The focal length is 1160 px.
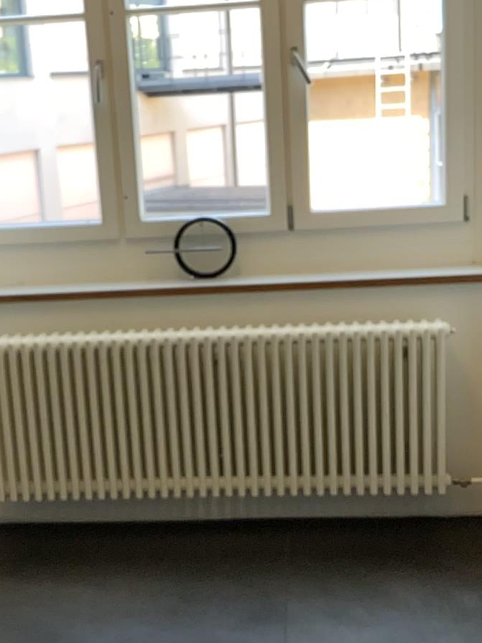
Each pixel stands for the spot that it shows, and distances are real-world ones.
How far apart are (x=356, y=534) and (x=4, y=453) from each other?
4.20ft

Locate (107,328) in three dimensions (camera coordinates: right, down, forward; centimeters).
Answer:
(-48, 2, 413)

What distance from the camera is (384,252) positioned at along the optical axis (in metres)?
4.15

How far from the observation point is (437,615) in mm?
3417

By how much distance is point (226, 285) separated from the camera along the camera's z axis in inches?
162

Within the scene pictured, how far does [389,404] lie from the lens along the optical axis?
404cm

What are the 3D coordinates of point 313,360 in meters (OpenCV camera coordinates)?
(0.25, 0.14, 3.99)

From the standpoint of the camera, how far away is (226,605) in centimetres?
355

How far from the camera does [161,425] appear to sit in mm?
4046

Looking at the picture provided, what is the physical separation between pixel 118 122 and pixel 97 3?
0.41 m

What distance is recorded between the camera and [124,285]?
414 cm

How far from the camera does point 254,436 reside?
405 cm

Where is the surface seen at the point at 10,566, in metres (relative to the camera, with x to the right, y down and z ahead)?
(-0.79, 0.84, 3.92)

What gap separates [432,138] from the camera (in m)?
4.14
